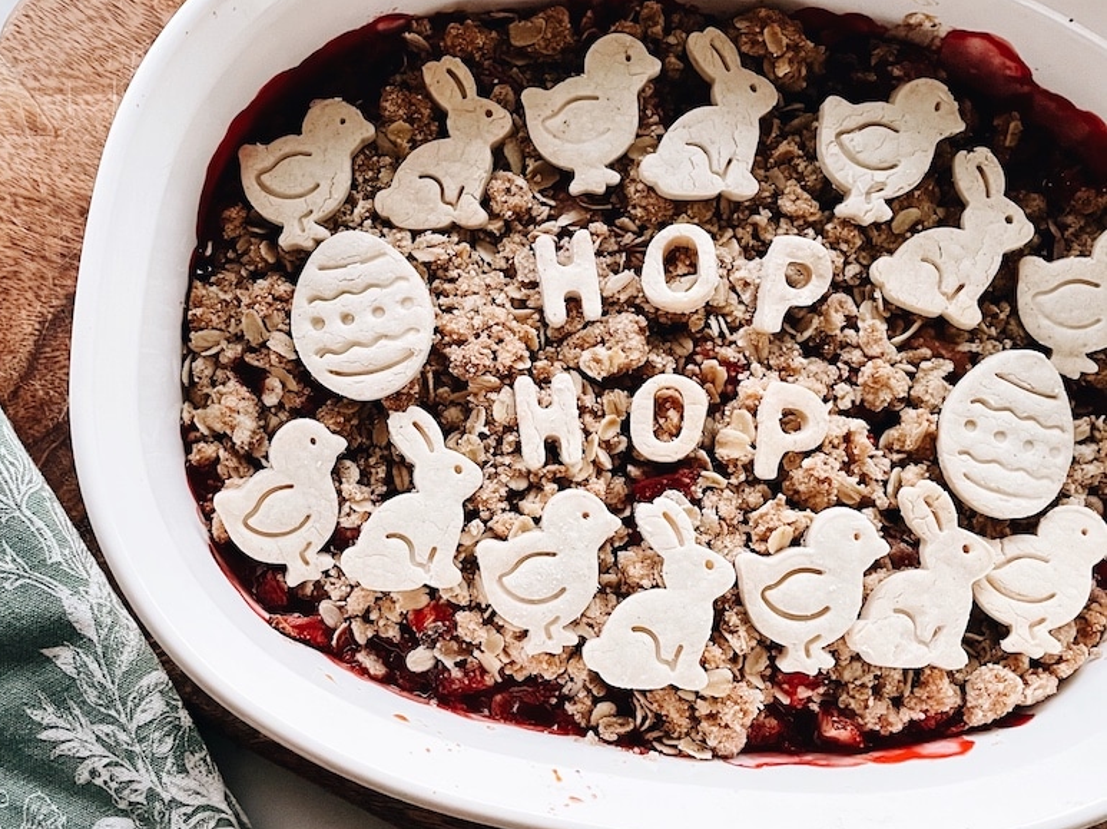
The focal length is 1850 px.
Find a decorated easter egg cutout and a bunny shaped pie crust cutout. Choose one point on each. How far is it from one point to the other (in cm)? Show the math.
Decorated easter egg cutout: pixel (1007, 435), depth ≈ 43.7 cm
Bunny shaped pie crust cutout: pixel (666, 609), depth ≈ 42.9 cm
Offset across the image ≈ 9.1 cm
Depth offset = 43.7 − 42.9 = 0.8 cm
Straight-line distance = √(offset across the image² + depth offset²) = √(9.1² + 0.8²) = 9.1 cm
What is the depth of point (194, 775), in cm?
44.6
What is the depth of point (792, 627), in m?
0.431
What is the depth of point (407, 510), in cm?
43.3
